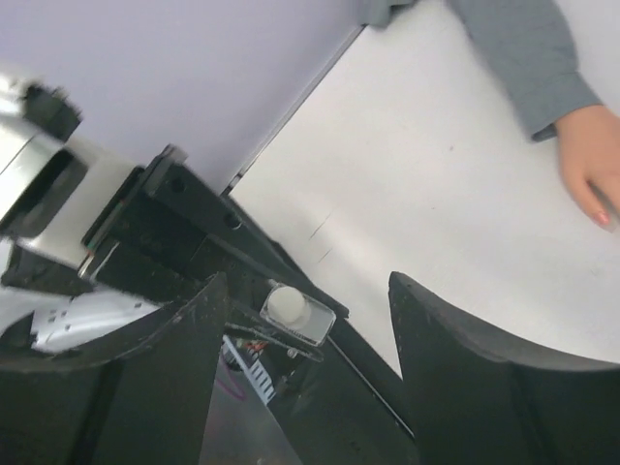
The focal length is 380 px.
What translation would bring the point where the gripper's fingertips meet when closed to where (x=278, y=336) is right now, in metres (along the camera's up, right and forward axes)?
(-0.035, -0.016, 0.049)

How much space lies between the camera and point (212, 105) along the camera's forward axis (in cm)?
65.5

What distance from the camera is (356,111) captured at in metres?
0.621

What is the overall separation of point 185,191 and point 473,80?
497mm

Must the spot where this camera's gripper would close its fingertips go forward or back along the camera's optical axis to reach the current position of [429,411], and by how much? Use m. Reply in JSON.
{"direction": "back", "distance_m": 0.050}

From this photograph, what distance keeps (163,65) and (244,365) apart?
0.475 m

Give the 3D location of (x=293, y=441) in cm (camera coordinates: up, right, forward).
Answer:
(-26.2, -2.3, 48.3)

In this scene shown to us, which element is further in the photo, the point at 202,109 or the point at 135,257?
the point at 202,109

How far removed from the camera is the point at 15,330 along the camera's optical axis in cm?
42.4

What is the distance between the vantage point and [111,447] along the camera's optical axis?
66 mm

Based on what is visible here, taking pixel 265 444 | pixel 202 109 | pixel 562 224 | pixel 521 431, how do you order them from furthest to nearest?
pixel 202 109, pixel 265 444, pixel 562 224, pixel 521 431

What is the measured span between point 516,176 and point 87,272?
468mm

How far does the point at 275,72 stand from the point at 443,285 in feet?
1.564

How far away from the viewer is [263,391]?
1.735ft

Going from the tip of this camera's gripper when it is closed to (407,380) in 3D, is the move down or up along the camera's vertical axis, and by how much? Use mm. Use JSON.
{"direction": "down", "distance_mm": 28}

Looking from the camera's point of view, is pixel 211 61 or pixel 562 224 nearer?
pixel 562 224

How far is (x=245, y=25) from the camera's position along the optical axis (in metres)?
0.610

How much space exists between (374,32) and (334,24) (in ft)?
0.260

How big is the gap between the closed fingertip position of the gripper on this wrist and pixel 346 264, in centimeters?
39.1

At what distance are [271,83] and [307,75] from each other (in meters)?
0.076

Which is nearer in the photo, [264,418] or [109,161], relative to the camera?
[109,161]

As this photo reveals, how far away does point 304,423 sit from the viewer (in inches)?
19.02

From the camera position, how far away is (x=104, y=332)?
0.437 meters

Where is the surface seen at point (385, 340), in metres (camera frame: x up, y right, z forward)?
(-0.130, 0.093, 0.474)

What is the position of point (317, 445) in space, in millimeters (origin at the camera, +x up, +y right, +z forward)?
(-258, 8, 467)

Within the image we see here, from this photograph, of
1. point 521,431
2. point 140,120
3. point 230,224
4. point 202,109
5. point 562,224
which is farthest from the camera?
point 202,109

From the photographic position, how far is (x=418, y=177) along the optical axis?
1.728 ft
